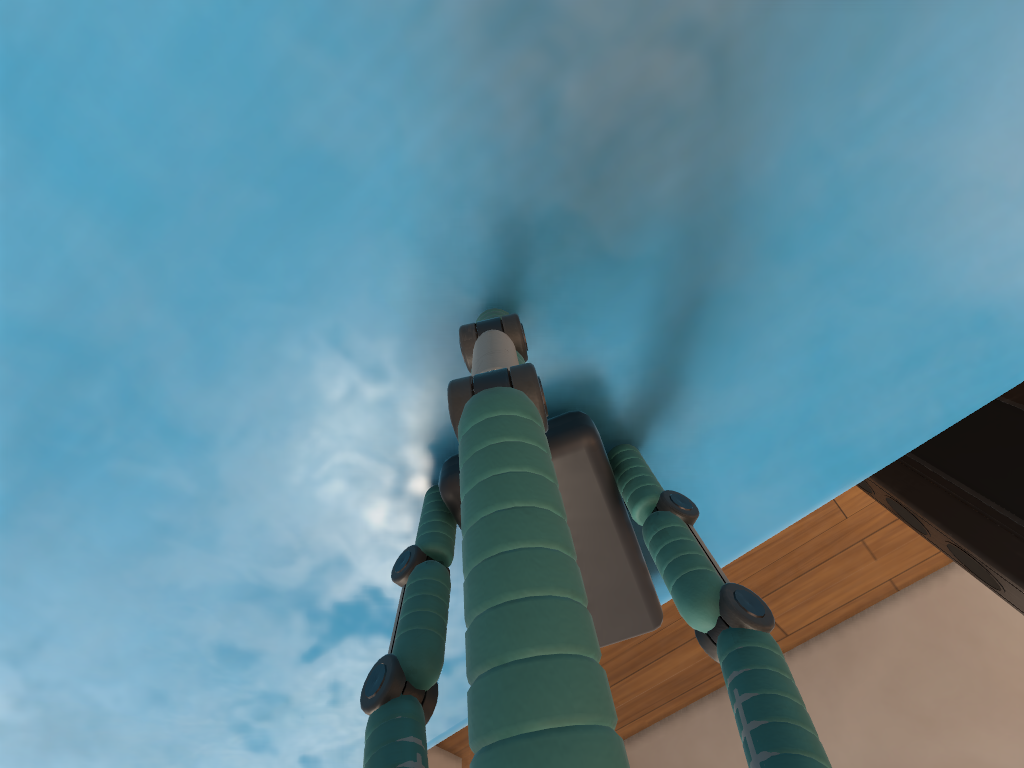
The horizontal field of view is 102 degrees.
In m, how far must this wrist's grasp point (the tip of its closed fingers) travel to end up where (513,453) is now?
0.112

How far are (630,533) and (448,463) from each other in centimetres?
8.6

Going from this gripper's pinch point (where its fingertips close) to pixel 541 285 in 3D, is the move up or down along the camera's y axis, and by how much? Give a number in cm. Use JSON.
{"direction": "up", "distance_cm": 6.3}

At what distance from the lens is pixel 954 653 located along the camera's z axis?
1.203 m

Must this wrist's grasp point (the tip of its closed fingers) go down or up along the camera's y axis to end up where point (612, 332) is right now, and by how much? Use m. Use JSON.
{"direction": "up", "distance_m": 0.047}

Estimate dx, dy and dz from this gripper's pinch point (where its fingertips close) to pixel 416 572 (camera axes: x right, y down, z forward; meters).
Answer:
(-0.038, 0.041, -0.025)

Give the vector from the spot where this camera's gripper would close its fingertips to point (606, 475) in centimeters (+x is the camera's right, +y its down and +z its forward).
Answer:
(3.4, 1.1, -0.6)

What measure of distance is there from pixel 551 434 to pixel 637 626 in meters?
0.117

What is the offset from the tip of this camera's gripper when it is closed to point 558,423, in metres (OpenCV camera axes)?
(0.014, -0.010, -0.004)

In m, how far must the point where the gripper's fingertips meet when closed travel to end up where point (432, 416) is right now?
0.041

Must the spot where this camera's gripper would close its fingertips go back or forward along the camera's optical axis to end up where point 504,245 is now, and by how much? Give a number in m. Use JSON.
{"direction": "back", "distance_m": 0.021}

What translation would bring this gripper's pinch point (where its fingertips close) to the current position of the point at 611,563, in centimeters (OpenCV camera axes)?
(4.0, 5.5, 1.3)

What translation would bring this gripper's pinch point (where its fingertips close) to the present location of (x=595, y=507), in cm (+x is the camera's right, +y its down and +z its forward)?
(3.0, 2.5, -0.1)

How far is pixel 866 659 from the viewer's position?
1320 mm

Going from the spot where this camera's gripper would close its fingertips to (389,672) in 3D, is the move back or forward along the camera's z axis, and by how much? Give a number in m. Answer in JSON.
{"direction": "back", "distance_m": 0.055}

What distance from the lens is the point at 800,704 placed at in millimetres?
96

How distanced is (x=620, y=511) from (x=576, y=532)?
0.068ft

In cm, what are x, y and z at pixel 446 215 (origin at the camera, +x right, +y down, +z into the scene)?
(-2.3, -5.9, 14.7)

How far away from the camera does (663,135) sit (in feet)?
0.464

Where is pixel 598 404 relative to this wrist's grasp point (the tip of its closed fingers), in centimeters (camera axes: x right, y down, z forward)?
(3.3, -1.7, 0.9)
